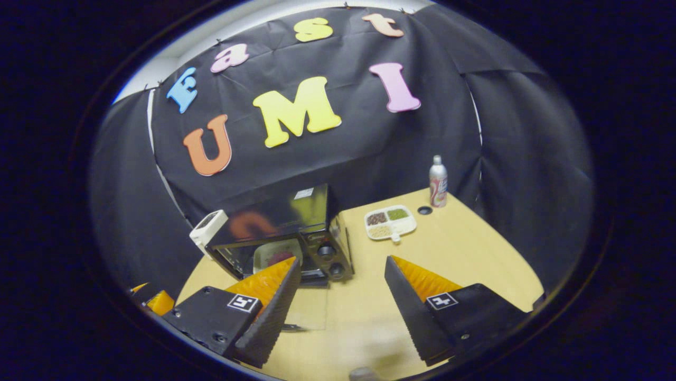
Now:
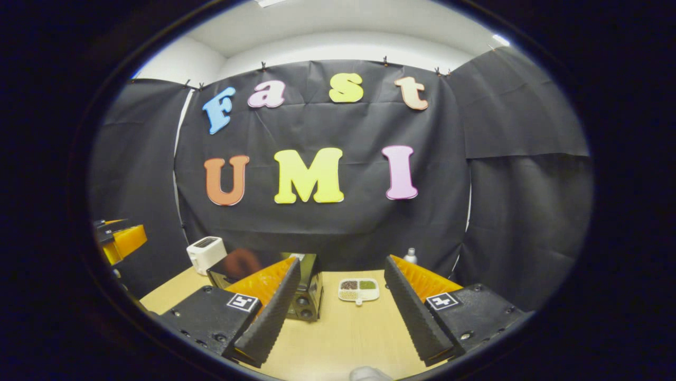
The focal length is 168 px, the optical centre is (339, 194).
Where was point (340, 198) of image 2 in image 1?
[337, 121]
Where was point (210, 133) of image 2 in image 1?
[180, 112]
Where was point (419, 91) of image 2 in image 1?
[390, 23]
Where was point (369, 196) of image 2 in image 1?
[369, 113]
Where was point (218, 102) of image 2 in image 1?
[181, 84]
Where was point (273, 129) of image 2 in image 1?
[245, 80]
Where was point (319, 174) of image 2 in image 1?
[307, 105]
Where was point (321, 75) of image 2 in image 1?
[283, 27]
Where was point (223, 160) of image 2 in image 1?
[201, 129]
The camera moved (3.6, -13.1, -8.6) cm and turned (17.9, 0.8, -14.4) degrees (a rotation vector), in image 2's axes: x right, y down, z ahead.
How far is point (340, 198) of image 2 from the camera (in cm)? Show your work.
Same point in image 1: (337, 121)
Lens distortion: too large to triangulate
Depth ~ 77.7 cm
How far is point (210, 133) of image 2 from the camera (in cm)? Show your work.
Same point in image 1: (180, 112)
Lens distortion: too large to triangulate
Depth ~ 70.5 cm
